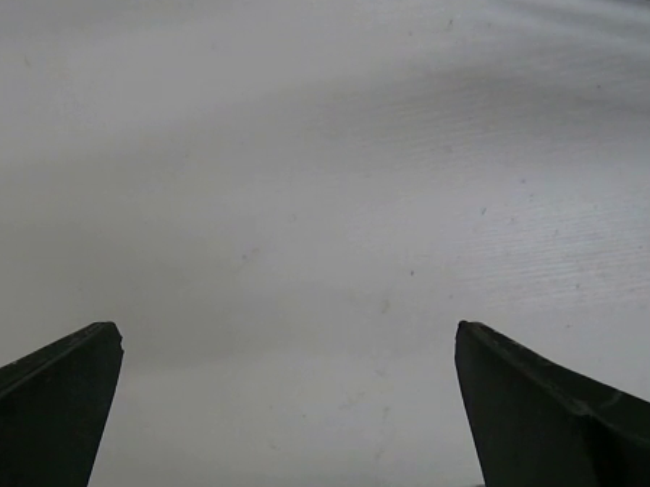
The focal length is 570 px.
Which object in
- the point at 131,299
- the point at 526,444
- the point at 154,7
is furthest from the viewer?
the point at 131,299

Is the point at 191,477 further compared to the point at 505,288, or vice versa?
the point at 191,477

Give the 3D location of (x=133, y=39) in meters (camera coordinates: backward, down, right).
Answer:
(-0.312, -0.112, -0.105)

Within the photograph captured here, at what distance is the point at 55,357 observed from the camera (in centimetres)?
11.6

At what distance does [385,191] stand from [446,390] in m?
0.15

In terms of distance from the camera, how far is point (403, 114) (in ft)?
1.07

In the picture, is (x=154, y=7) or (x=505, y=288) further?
(x=505, y=288)

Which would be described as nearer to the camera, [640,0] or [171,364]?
[640,0]

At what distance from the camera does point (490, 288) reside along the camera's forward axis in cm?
36.3

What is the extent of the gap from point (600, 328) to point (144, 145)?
31.2cm

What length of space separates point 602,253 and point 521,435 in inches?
11.46

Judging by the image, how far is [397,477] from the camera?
16.26 inches

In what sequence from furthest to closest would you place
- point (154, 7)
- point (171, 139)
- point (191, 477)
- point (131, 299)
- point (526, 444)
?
point (191, 477), point (131, 299), point (171, 139), point (154, 7), point (526, 444)

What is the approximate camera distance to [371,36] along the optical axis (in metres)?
0.31

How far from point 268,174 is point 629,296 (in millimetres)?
243

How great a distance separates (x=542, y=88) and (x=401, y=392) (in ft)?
0.69

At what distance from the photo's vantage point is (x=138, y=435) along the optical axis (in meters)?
0.40

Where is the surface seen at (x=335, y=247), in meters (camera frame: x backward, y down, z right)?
(-0.353, 0.003, 0.006)

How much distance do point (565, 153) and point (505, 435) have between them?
264mm

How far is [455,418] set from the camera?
1.299ft

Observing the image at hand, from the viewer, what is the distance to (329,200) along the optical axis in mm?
343

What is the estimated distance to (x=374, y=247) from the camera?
353 mm

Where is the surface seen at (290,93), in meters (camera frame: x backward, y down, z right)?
(-0.322, -0.084, -0.020)
